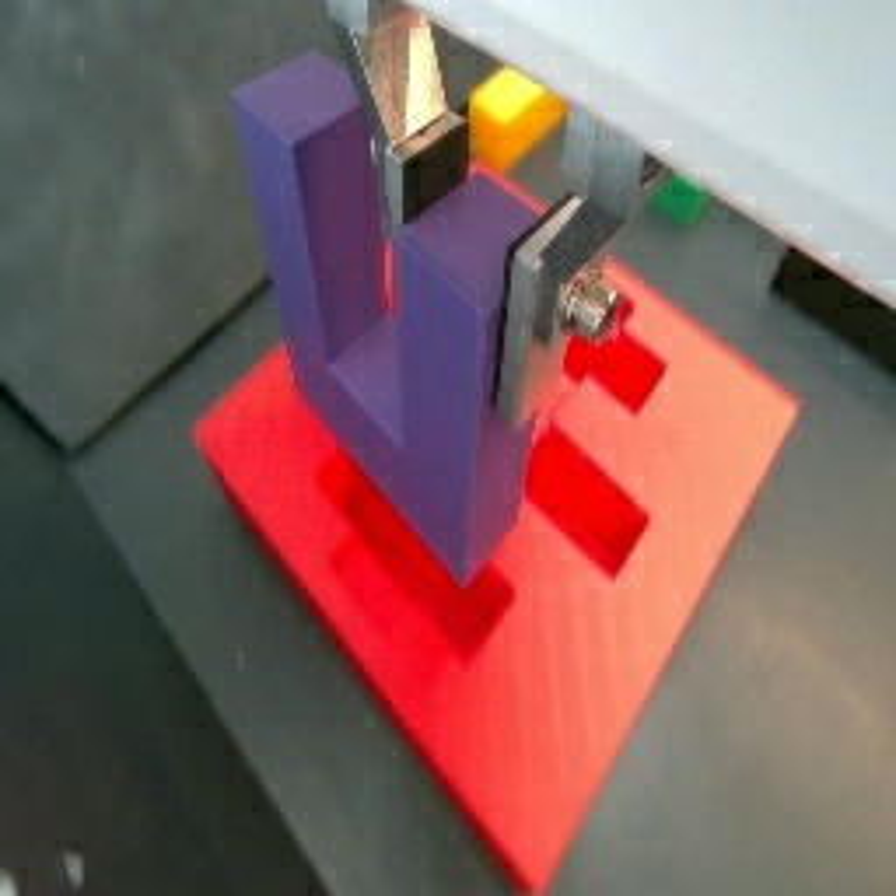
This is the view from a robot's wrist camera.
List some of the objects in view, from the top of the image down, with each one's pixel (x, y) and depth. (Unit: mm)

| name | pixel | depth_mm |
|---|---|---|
| yellow block | [509, 113] | 427 |
| green block | [680, 201] | 416 |
| red board with slots | [519, 687] | 233 |

